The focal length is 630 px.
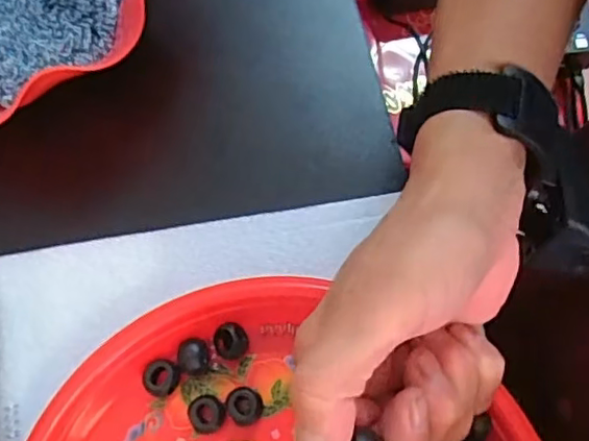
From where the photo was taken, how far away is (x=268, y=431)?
303mm

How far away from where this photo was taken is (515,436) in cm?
28.4

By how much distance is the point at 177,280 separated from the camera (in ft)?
1.090

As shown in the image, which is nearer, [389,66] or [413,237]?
[413,237]

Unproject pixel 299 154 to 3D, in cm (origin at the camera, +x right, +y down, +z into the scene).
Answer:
(0.3, -4.3, 41.1)

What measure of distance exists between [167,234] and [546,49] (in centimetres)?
20.3

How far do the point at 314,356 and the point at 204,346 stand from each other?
0.431ft

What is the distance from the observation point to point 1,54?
1.204 feet

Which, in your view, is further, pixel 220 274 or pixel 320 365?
pixel 220 274

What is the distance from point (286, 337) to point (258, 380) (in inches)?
0.98

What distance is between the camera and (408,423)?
0.680ft

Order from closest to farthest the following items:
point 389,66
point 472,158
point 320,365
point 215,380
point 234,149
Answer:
1. point 320,365
2. point 472,158
3. point 215,380
4. point 234,149
5. point 389,66

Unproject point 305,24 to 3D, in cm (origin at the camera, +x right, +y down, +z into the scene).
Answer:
(0.7, -12.4, 40.3)

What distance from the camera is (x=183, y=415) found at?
306 mm

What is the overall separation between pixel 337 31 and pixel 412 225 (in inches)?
8.60

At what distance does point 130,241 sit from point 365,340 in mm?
184

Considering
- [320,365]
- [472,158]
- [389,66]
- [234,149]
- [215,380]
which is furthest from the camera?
[389,66]

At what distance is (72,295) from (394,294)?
0.662 ft

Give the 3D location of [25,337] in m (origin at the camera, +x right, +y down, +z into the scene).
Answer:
(-0.140, 0.061, 0.329)

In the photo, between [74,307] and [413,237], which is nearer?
[413,237]

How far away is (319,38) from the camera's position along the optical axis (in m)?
0.397

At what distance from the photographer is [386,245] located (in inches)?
8.24

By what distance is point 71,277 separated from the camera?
0.335m
